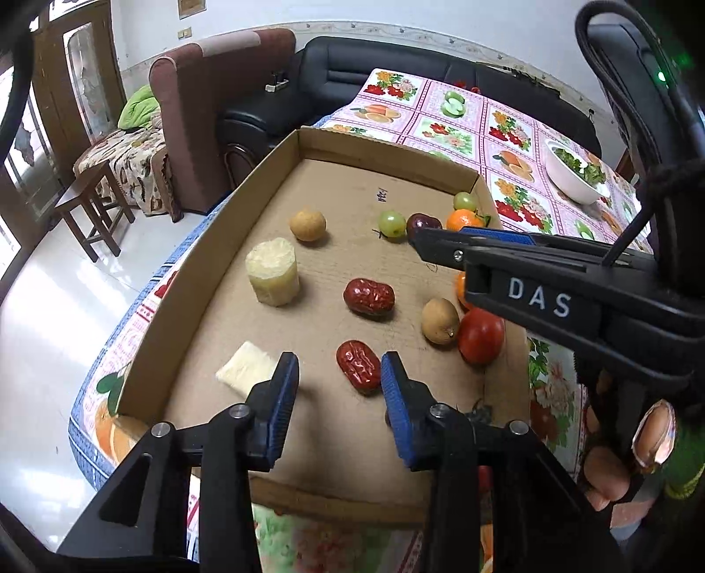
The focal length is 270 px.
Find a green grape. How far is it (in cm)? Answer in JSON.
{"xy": [392, 223], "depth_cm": 20.3}
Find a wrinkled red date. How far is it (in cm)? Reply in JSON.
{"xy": [358, 362], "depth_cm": 14.0}
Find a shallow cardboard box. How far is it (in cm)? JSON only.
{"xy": [339, 468], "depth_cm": 12.0}
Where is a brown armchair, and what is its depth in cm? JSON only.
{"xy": [194, 78], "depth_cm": 76.2}
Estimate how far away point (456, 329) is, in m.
0.16
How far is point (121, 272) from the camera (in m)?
1.15
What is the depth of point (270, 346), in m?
0.16
